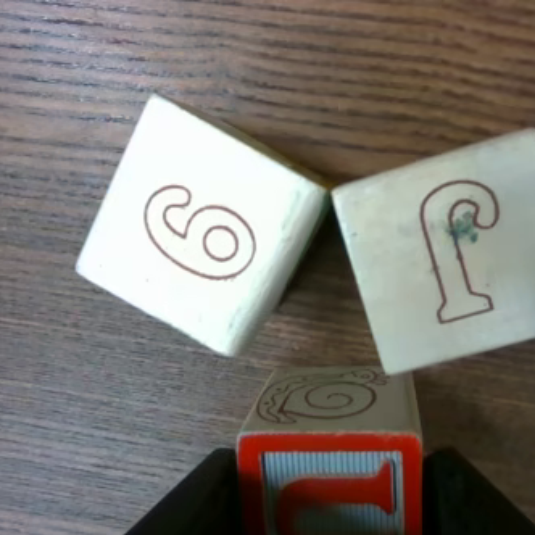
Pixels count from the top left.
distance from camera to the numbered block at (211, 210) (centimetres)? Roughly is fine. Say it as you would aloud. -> eight centimetres
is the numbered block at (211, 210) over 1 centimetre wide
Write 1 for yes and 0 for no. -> 1
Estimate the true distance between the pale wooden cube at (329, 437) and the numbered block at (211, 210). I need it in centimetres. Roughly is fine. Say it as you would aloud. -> four centimetres
